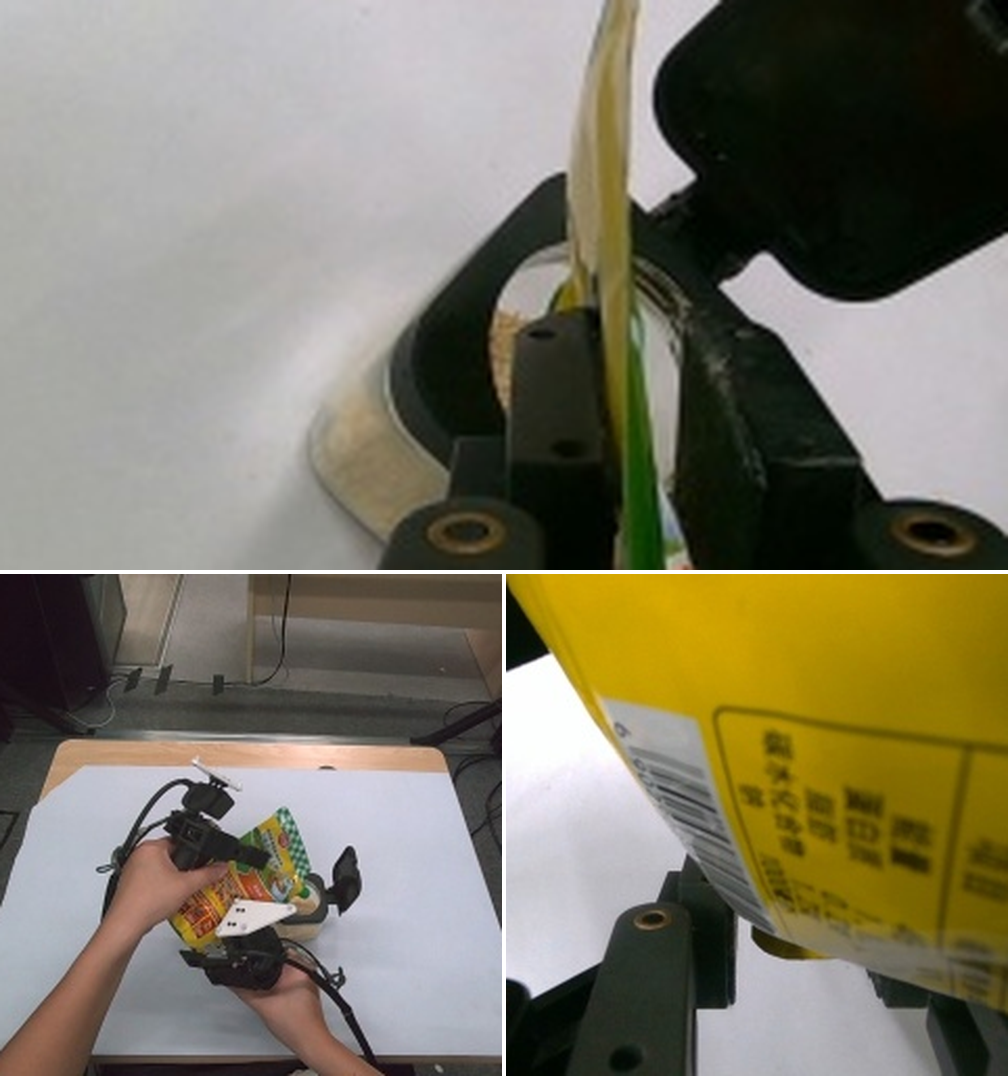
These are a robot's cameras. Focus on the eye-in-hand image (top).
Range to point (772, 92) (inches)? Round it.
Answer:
Around 8in
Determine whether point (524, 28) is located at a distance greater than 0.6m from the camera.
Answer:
No
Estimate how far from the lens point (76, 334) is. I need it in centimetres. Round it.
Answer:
Around 23cm
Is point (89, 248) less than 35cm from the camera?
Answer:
Yes
